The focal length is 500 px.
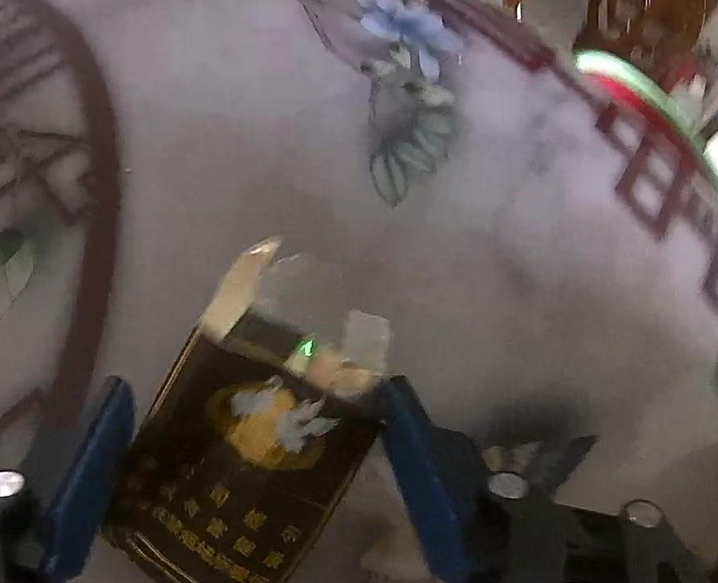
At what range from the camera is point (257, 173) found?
0.177 m

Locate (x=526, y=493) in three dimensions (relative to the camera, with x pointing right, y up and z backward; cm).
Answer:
(3.1, -3.5, -7.9)

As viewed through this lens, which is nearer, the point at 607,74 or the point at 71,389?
the point at 71,389

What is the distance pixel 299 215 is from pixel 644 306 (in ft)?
0.525

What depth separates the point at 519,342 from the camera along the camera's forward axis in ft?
0.581

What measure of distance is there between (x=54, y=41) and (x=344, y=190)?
0.155m

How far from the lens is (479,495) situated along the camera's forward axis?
8.1 cm

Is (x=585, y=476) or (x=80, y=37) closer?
(x=585, y=476)

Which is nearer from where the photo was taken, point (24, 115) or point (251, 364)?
point (251, 364)

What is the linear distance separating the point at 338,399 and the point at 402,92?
0.518 ft

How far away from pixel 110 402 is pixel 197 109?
0.132 m

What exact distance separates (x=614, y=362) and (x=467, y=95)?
0.139 meters

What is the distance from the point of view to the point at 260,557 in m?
0.100

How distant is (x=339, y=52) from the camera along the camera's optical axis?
21.7 cm

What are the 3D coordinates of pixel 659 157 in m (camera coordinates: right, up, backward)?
(0.186, 0.075, -0.256)

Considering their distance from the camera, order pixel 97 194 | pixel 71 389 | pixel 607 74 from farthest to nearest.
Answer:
1. pixel 607 74
2. pixel 97 194
3. pixel 71 389

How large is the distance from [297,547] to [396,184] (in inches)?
5.32

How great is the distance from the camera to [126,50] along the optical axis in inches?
7.37

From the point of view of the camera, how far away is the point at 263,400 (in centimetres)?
10.5

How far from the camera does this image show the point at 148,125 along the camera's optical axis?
0.173m

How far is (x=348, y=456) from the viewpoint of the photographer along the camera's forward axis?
108mm

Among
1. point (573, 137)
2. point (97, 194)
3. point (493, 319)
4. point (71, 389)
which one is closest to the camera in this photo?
point (71, 389)

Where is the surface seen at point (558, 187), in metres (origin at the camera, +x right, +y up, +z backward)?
(0.094, 0.046, -0.217)
